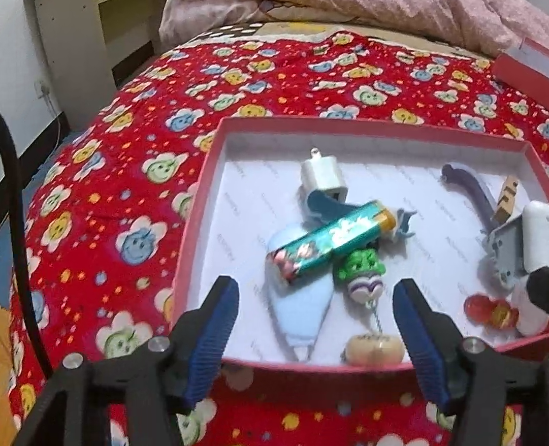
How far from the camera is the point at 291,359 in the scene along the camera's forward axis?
0.539 feet

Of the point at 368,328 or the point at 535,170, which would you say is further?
the point at 535,170

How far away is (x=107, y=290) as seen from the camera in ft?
0.626

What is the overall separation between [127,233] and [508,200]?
28.6 cm

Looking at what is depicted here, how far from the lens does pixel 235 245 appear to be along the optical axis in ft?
0.676

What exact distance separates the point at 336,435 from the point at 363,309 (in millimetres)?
78

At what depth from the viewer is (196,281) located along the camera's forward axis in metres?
0.186

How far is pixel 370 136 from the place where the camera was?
0.767 feet

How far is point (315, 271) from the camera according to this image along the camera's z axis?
0.581ft

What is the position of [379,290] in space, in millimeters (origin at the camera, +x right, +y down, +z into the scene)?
(59, 40, 169)

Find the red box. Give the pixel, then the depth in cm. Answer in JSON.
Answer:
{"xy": [198, 231], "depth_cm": 19.3}

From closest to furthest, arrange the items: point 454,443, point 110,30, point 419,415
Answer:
point 454,443 < point 419,415 < point 110,30

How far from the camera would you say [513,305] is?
0.159 m

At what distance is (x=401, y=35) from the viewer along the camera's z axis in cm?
58.9

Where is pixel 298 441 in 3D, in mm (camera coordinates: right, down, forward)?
(9, 121, 141)

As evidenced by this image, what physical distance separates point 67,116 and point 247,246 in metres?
1.530

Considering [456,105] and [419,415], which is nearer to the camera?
[419,415]

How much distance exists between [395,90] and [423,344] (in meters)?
0.336
